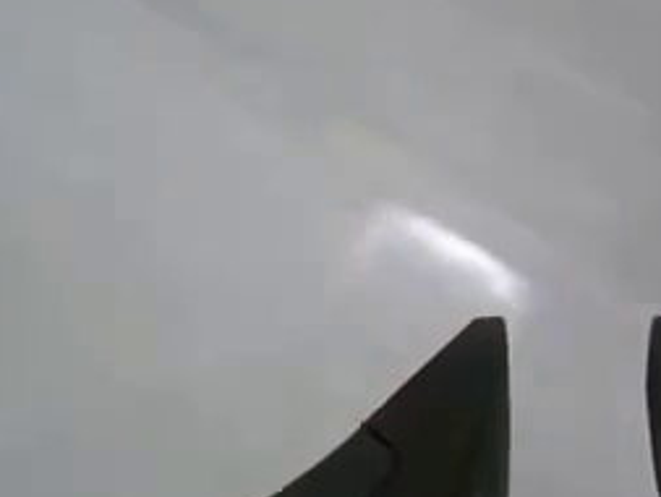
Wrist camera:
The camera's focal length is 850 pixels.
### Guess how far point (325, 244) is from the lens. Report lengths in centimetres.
~35.7 cm

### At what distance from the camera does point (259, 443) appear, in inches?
~13.4 in

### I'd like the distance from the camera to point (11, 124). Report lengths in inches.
~15.7 in

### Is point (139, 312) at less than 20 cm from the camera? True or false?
False

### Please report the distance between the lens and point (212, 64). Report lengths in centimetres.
~38.8 cm

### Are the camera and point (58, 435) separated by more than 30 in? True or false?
False

